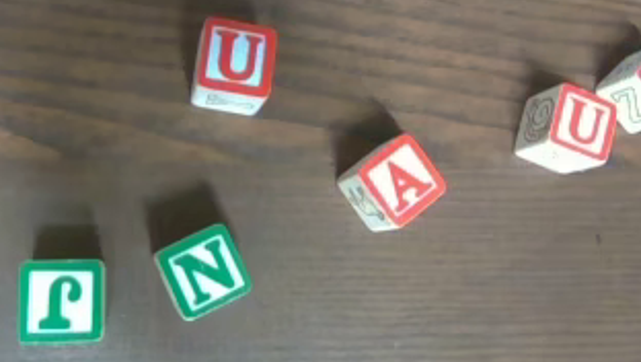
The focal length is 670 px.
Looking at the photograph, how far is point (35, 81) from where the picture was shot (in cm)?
27.9

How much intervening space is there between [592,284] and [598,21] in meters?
0.136

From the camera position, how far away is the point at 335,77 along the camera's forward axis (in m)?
0.316

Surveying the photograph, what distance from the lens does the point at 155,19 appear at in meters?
0.297

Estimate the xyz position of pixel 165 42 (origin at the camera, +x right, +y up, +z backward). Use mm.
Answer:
(-70, 63, -296)

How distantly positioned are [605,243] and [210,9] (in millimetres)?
223

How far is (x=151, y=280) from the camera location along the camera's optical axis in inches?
11.05

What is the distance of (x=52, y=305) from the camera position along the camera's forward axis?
0.240 metres

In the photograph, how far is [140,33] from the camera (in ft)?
0.964

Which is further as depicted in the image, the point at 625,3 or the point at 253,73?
the point at 625,3

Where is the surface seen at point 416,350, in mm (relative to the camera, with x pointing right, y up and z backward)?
(43, -77, -308)

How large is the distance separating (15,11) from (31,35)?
0.043ft

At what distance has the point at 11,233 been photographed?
0.268 meters

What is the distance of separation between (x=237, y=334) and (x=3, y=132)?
132mm

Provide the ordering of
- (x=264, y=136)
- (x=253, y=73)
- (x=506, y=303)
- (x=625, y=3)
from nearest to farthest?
1. (x=253, y=73)
2. (x=264, y=136)
3. (x=506, y=303)
4. (x=625, y=3)

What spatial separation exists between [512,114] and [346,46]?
90 mm

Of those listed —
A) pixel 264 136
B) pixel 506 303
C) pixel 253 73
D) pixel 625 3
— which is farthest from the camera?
pixel 625 3

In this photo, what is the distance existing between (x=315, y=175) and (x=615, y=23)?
0.605 feet

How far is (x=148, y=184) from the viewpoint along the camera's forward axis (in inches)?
11.26

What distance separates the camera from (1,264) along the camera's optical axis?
26.5 cm

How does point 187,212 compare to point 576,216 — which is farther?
point 576,216

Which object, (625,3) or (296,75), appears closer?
(296,75)

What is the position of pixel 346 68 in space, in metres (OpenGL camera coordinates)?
(0.011, 0.053, -0.318)
